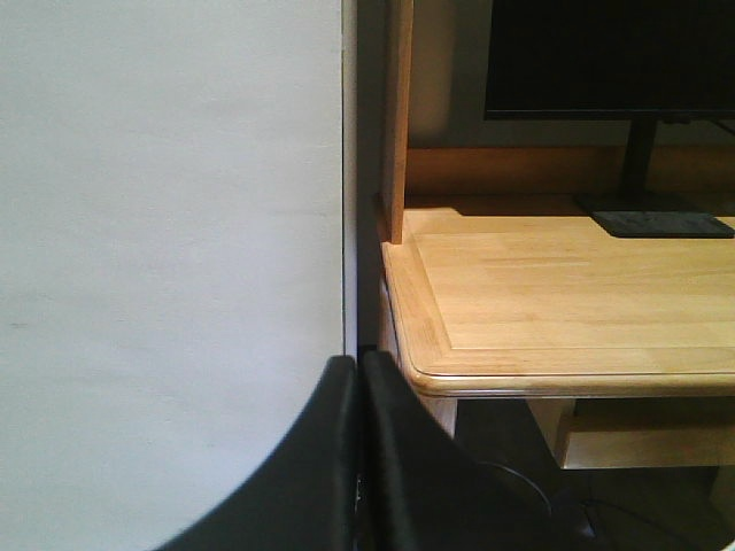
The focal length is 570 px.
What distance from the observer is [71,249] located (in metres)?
0.763

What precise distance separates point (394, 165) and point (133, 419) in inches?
21.75

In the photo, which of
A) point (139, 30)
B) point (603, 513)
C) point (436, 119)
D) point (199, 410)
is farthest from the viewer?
point (603, 513)

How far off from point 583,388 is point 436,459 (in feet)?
1.529

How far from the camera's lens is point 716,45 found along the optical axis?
2.501ft

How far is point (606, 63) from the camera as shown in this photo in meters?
0.764

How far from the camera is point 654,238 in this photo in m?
0.786

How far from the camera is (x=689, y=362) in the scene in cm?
51.6

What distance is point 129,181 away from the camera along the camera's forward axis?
0.727m

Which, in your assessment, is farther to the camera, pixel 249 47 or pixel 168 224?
pixel 168 224

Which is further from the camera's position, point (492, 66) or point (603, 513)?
point (603, 513)

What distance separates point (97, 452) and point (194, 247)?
392 mm

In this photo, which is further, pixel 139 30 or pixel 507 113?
pixel 507 113

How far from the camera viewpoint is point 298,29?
659mm

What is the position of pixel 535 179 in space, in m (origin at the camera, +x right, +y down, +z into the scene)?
(0.305, -0.120, 0.966)

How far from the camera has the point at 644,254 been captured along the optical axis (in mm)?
737

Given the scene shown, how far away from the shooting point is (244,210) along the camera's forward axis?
0.747 metres

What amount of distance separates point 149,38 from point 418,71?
1.509ft

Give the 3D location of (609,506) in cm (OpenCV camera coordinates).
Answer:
(52.1, 52.8, 118.2)

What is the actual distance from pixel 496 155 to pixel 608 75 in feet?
0.729

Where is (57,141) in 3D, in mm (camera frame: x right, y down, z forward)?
(-366, -134, 705)

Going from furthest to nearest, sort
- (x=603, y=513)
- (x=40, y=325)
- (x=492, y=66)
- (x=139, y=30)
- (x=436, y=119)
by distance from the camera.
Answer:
(x=603, y=513)
(x=436, y=119)
(x=40, y=325)
(x=492, y=66)
(x=139, y=30)

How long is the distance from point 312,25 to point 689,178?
2.345ft
